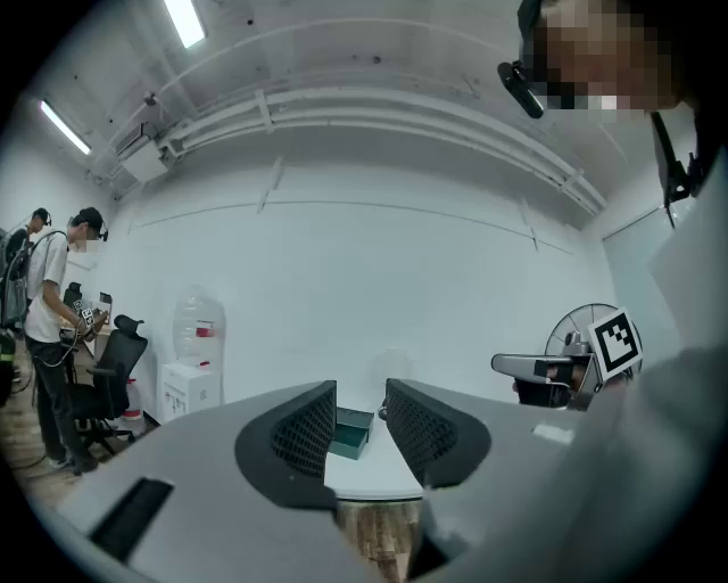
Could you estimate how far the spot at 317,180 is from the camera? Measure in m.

1.387m.

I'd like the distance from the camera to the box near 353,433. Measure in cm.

58.9cm.

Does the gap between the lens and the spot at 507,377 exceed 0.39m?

Yep.

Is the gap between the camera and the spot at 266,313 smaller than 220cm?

Yep.

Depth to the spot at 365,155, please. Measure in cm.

148.8cm.

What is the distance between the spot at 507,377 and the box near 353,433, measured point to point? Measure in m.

1.102m.

